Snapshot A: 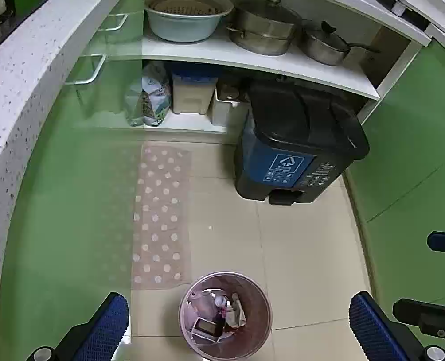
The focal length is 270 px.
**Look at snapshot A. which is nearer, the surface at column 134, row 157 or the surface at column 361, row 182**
the surface at column 134, row 157

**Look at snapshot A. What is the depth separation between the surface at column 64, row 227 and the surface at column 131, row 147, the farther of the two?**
52.5cm

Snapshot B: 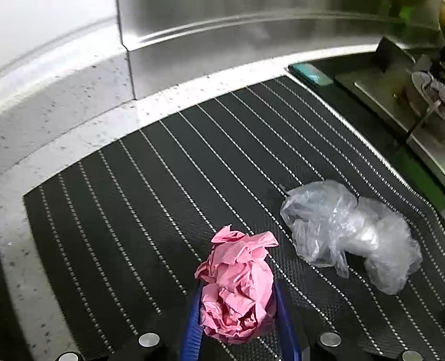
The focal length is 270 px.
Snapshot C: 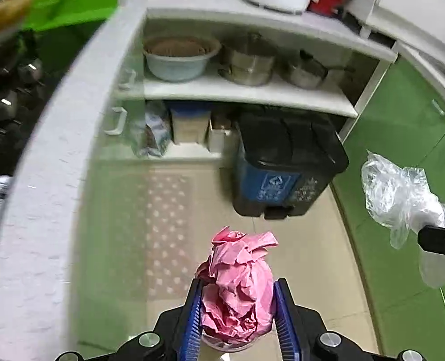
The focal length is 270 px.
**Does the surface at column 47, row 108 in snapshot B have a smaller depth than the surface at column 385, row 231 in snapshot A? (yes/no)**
yes

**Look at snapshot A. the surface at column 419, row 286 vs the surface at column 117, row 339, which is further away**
the surface at column 419, row 286

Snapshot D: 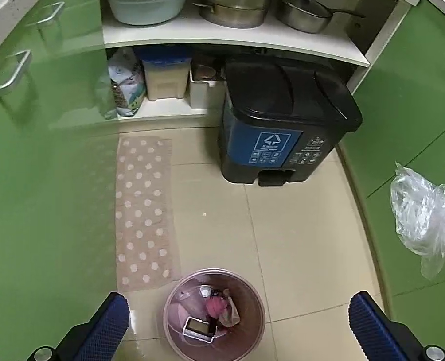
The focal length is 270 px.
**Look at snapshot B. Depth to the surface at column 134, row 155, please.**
21.7cm

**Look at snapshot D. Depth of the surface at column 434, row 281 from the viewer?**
59.7cm

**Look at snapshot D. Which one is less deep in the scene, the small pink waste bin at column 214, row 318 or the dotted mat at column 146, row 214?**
the small pink waste bin

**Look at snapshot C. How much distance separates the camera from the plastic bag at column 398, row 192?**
15.1cm

